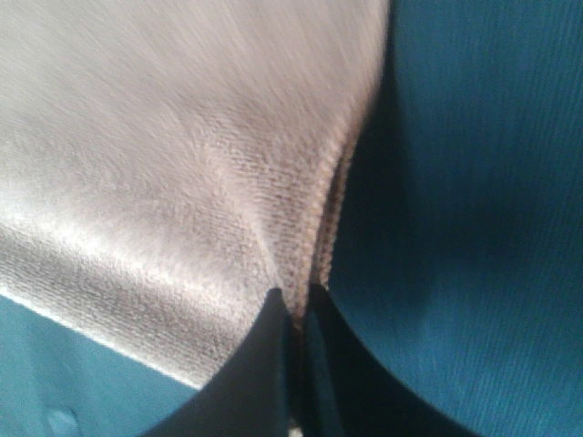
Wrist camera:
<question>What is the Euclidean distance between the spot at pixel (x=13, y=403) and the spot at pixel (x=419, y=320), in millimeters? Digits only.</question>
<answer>314</answer>
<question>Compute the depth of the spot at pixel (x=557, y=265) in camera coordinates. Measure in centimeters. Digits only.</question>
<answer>11.5</answer>
